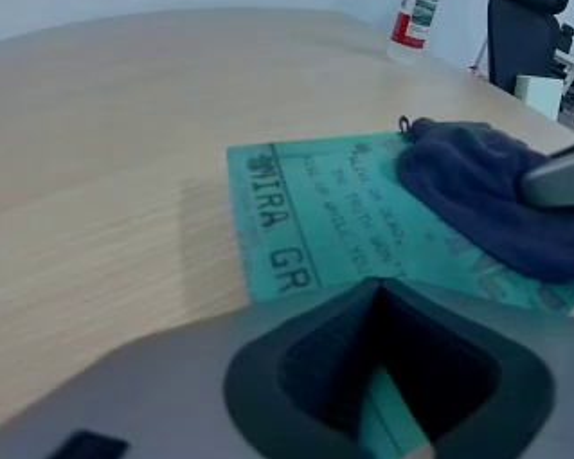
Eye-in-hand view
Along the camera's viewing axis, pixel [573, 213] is 10.0 cm out.
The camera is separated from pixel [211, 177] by 20.9 cm.
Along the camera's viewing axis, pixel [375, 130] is 26.1 cm out.
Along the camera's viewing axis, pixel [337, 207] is 14.9 cm out.
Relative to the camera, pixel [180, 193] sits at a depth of 19.8 cm.
